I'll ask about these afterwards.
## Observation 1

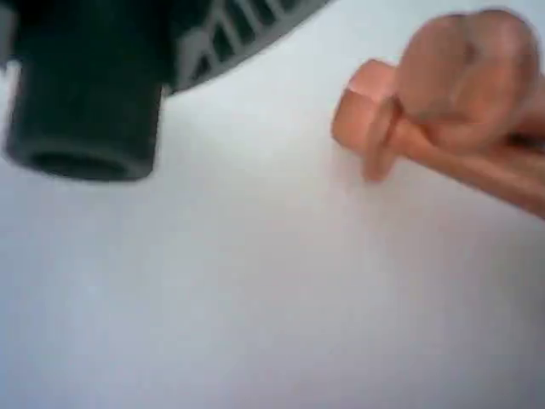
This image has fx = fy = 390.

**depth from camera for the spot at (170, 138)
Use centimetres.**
14.5 centimetres

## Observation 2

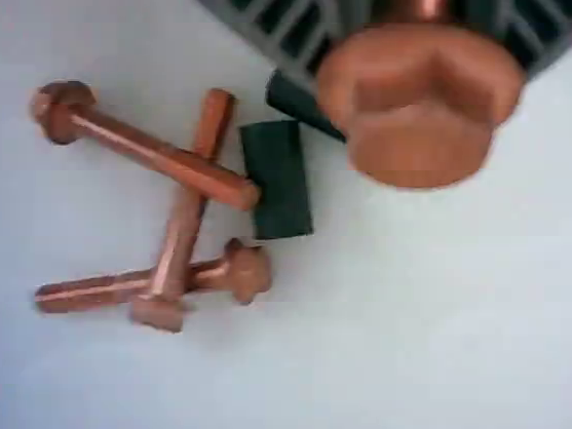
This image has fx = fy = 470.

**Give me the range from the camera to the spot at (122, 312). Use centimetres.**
28.8 centimetres

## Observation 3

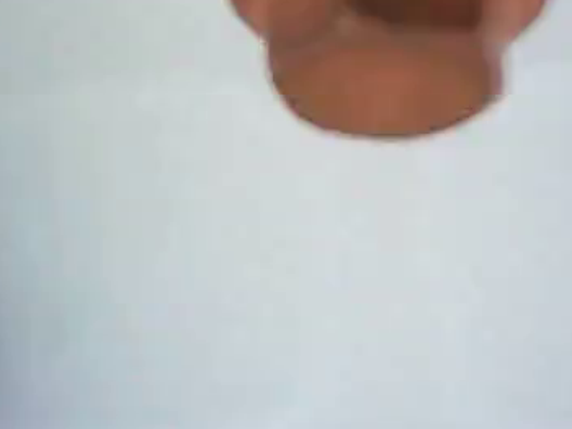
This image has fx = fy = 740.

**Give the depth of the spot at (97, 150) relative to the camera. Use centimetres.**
22.5 centimetres

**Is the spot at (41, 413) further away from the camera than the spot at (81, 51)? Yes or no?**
yes

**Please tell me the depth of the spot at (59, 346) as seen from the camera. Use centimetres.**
24.6 centimetres

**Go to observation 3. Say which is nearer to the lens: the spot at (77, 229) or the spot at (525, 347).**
the spot at (77, 229)

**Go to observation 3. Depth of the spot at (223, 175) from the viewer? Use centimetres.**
23.4 centimetres

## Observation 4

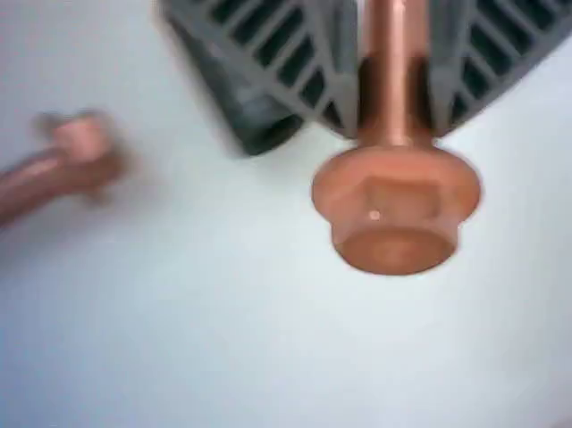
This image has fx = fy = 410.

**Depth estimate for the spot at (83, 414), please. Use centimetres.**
19.7 centimetres

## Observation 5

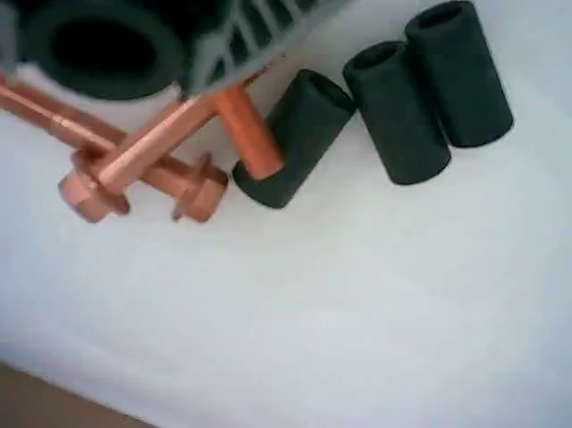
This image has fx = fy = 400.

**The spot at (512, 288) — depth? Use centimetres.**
24.6 centimetres

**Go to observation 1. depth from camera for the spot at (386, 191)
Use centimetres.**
15.1 centimetres

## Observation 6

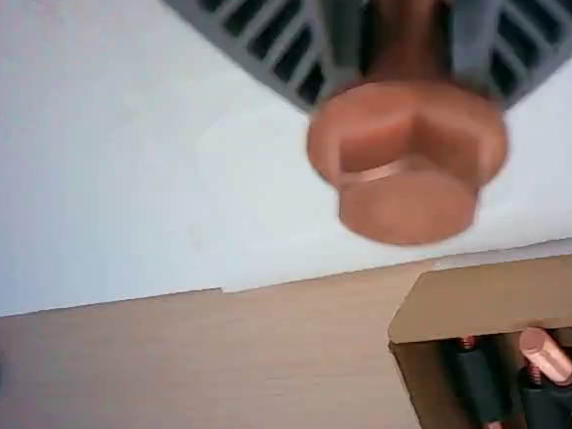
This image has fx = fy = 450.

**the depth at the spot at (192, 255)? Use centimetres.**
27.7 centimetres

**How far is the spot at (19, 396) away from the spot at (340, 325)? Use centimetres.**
18.7 centimetres

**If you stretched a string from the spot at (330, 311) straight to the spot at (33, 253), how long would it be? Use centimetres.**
18.3 centimetres

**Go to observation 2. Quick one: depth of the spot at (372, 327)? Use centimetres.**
30.7 centimetres

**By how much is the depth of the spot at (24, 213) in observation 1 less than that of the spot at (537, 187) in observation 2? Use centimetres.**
15.2 centimetres

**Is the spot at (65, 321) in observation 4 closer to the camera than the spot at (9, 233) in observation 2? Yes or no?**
yes

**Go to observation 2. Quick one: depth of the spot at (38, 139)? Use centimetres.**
27.7 centimetres

